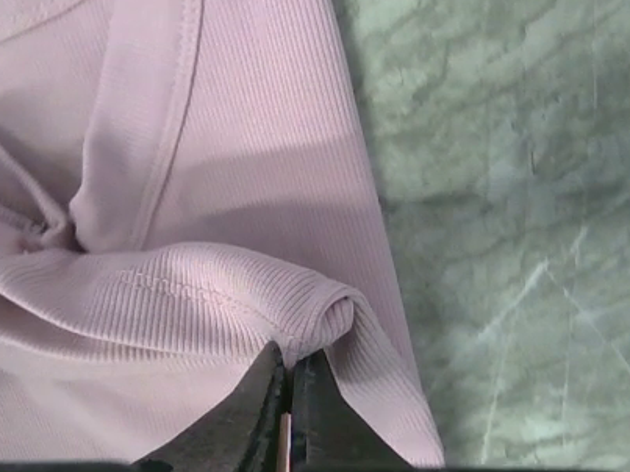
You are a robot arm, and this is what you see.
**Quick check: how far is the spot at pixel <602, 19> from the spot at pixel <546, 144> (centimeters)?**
approx. 3 cm

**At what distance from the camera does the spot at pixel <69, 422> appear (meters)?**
approx. 0.21 m

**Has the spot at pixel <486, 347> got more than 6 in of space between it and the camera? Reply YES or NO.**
YES

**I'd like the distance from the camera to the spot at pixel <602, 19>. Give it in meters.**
approx. 0.16 m

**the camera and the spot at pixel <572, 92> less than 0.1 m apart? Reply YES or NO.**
NO

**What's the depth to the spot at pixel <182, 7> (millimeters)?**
approx. 168 mm

